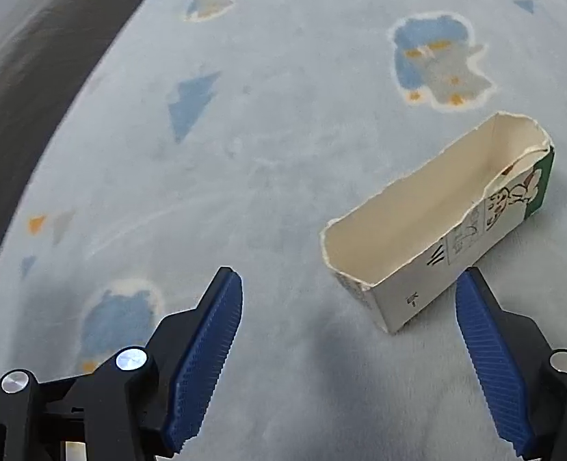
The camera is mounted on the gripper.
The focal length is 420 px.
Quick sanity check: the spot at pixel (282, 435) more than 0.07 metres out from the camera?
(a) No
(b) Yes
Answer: b
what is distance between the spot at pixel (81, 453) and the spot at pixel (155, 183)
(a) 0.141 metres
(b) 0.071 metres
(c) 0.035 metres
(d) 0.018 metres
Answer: a
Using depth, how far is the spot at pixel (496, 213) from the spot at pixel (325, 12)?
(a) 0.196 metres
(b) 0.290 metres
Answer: a
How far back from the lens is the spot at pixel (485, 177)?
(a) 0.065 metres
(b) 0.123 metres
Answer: b
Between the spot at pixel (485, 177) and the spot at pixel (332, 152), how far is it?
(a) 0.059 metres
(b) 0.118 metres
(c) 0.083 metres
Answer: c
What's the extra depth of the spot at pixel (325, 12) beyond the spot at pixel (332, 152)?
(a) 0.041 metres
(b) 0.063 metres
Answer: b
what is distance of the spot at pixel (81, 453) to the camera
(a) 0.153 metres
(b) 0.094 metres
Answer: a
